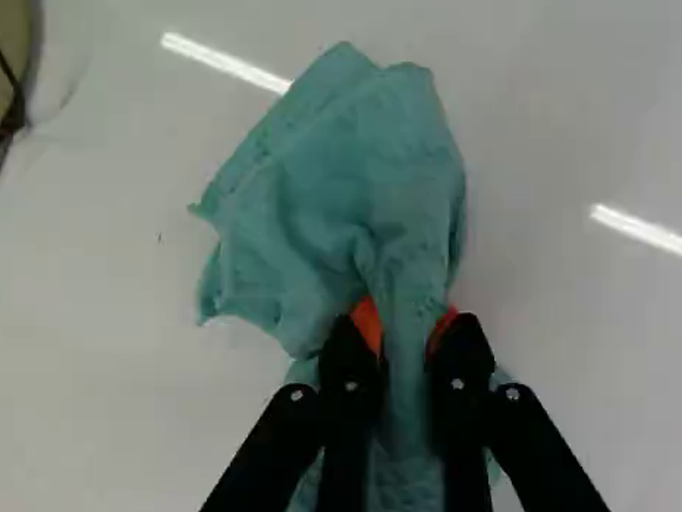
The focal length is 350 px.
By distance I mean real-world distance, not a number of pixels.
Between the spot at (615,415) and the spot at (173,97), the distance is 32.7 cm.
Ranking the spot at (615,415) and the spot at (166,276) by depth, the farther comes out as the spot at (166,276).
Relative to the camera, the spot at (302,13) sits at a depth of 22.9 cm.
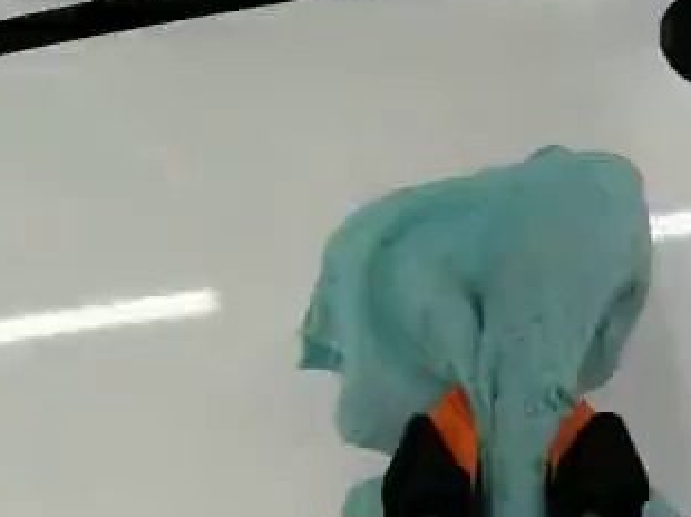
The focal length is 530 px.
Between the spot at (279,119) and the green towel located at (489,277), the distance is 29.4 cm.
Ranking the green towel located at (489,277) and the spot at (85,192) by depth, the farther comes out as the spot at (85,192).
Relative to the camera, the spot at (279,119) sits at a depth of 40.1 cm.
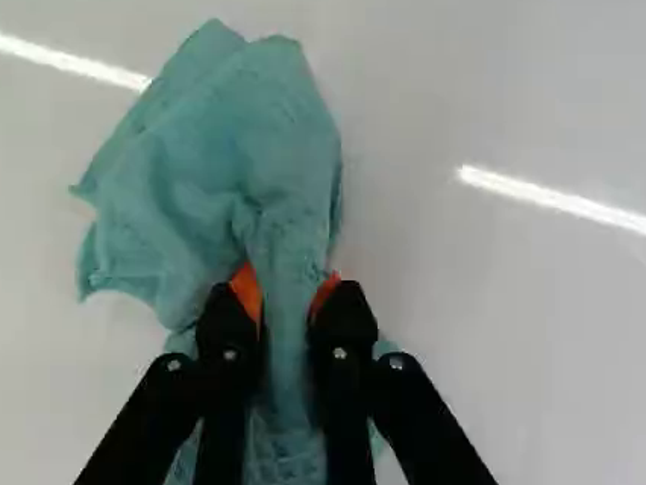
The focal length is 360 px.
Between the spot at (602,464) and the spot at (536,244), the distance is 12.4 cm.
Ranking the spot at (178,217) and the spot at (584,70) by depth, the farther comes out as the spot at (584,70).
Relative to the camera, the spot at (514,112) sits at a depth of 23.4 cm.
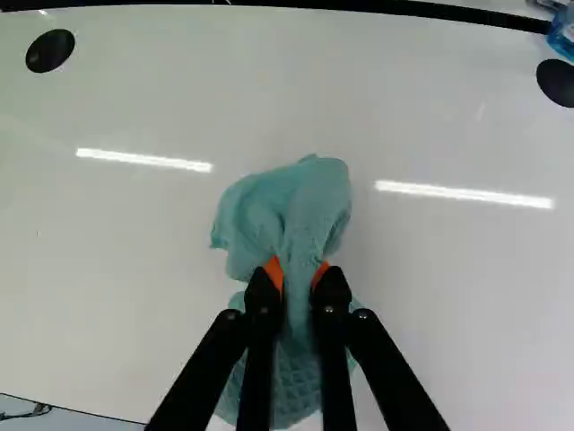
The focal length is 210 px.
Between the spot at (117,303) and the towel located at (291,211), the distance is 27.0 cm.
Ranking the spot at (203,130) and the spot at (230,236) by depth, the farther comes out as the spot at (203,130).
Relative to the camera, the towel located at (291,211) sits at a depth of 13.8 cm.
